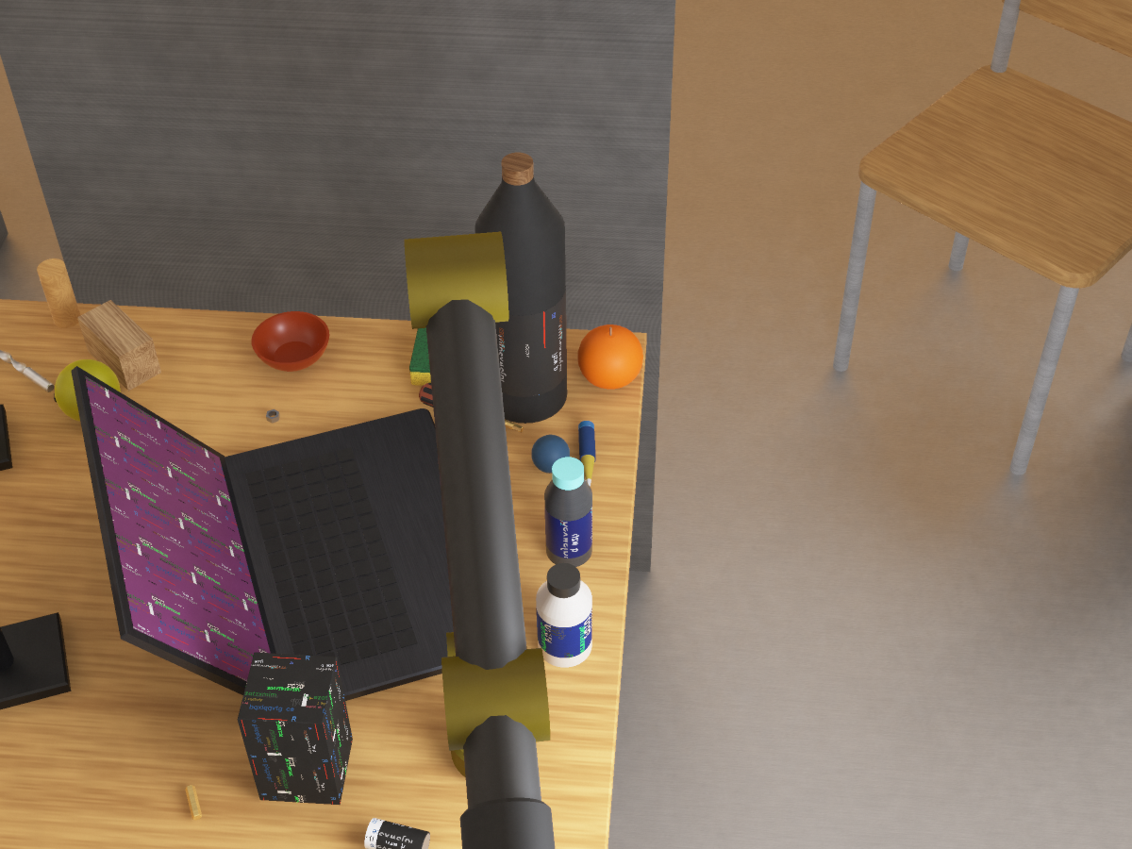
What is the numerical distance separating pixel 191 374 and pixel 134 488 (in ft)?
1.060

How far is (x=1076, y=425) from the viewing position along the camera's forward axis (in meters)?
2.889

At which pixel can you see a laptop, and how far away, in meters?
(273,543), 1.593 meters

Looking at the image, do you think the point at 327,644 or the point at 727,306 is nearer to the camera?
the point at 327,644

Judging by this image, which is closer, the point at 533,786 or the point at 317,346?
the point at 533,786

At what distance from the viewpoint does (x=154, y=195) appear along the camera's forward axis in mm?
2178

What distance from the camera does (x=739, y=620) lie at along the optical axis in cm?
260.2

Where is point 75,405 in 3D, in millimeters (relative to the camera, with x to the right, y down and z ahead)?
(-510, -20, 1684)

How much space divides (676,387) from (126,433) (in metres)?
1.566

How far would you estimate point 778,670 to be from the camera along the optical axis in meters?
2.535

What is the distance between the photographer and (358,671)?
149.0 cm

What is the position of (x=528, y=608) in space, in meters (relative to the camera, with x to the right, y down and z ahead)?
(-0.036, 0.177, 1.552)

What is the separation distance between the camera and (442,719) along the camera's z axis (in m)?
1.467

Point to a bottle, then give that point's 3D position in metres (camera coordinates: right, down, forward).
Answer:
[564, 617], at (-0.001, 0.173, 1.451)

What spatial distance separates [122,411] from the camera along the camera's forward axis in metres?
1.549

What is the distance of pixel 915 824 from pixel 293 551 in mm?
1176

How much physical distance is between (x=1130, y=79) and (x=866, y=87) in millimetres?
592

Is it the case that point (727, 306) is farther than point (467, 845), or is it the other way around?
point (727, 306)

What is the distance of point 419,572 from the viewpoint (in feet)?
5.146
